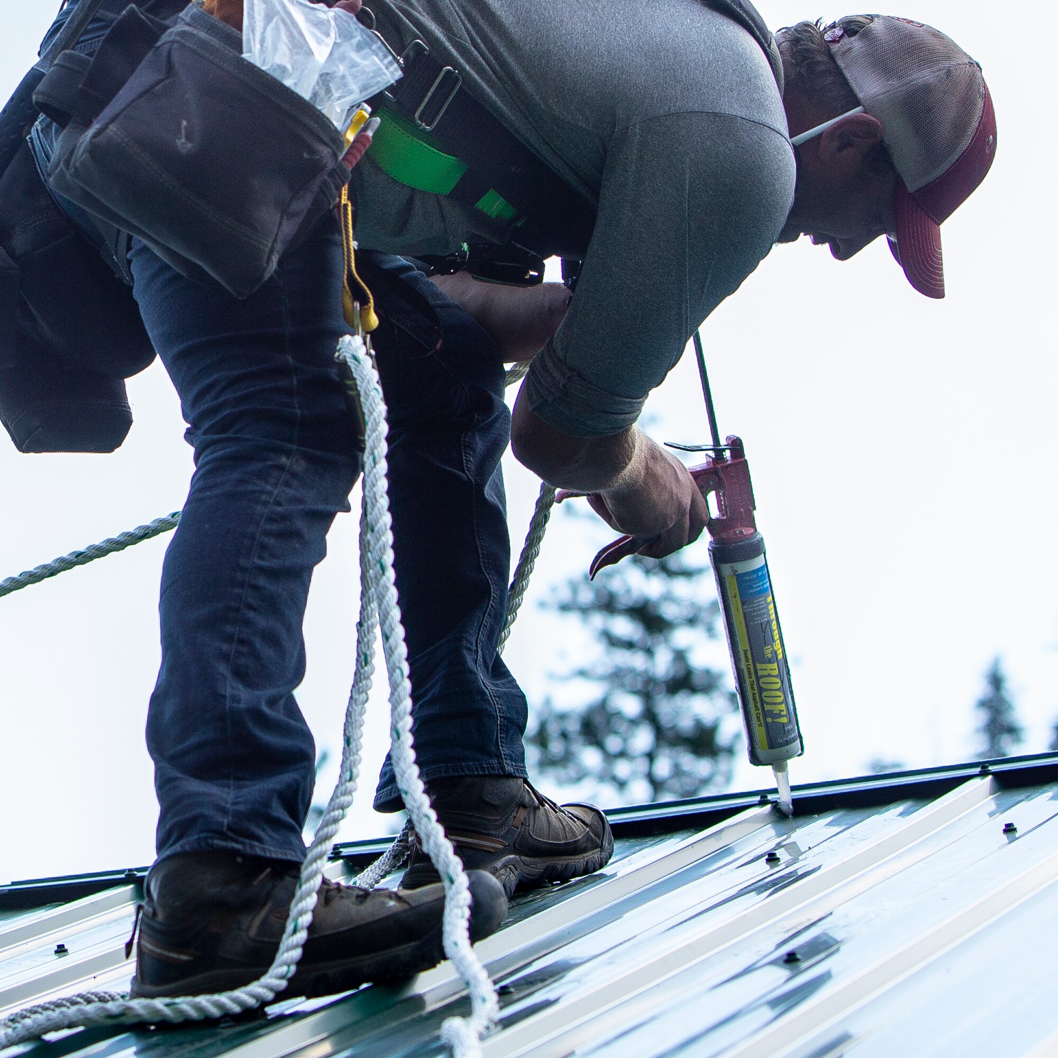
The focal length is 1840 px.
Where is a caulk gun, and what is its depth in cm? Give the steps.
Position in the image: (738, 599)
Edges: (696, 332), (789, 810)
Size in the image = √((789 − 696)² + (810 − 332)²) = 487 px
Actual size ≈ 48.2 cm
Distance = focal length × actual size ÷ size in the image = 1840 × 48.2 ÷ 487 = 182.1 cm
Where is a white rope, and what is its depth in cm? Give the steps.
Position in the image: (527, 557)
Edges: (499, 650), (550, 485)
Size in the image = √((550 − 499)² + (650 − 485)²) = 173 px
Actual size ≈ 17.9 cm
Distance = focal length × actual size ÷ size in the image = 1840 × 17.9 ÷ 173 = 190.4 cm
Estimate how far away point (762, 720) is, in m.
1.823
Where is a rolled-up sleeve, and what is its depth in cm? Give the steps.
Position in the image: (659, 262)
Edges: (561, 430), (745, 119)
Size in the image = √((745 − 561)² + (430 − 119)²) = 361 px
Actual size ≈ 29.0 cm
Distance = focal length × actual size ÷ size in the image = 1840 × 29.0 ÷ 361 = 147.8 cm
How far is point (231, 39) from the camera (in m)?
1.341
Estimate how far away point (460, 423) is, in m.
1.699
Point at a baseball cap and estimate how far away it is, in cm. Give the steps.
Position in the image: (920, 129)
Edges: (899, 19), (941, 296)
Size in the image = √((941 − 899)² + (296 − 19)²) = 280 px
Actual size ≈ 25.3 cm
Distance = focal length × actual size ÷ size in the image = 1840 × 25.3 ÷ 280 = 166.3 cm
